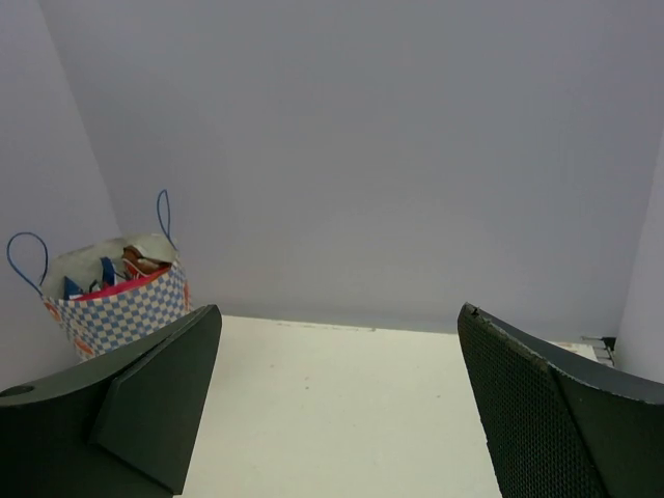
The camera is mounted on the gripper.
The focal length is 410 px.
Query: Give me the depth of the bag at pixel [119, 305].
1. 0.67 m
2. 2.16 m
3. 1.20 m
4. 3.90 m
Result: 1. 0.67 m
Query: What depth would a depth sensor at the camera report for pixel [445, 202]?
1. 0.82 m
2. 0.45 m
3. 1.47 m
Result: 1. 0.82 m
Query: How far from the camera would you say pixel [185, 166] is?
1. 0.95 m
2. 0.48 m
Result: 1. 0.95 m
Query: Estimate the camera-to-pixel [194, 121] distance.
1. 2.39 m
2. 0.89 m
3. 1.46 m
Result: 2. 0.89 m
